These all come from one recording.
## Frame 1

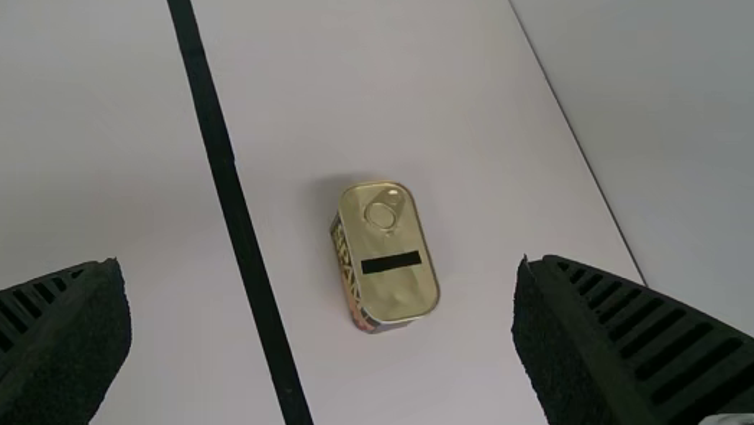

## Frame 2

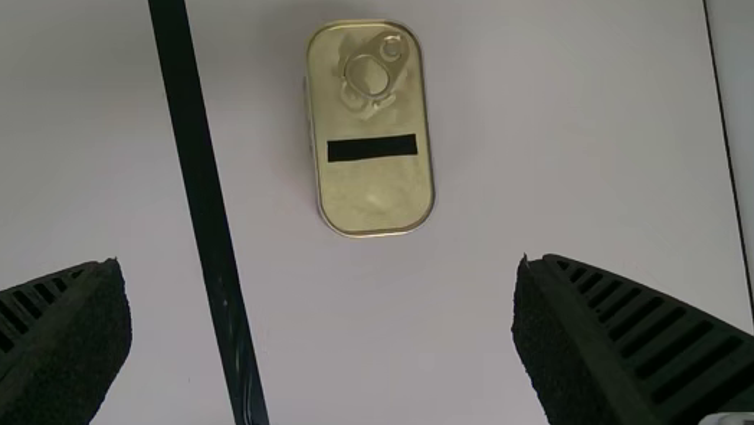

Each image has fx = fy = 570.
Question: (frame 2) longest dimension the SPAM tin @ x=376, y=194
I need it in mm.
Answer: I'd guess 101 millimetres.

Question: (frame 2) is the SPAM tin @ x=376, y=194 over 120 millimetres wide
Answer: no

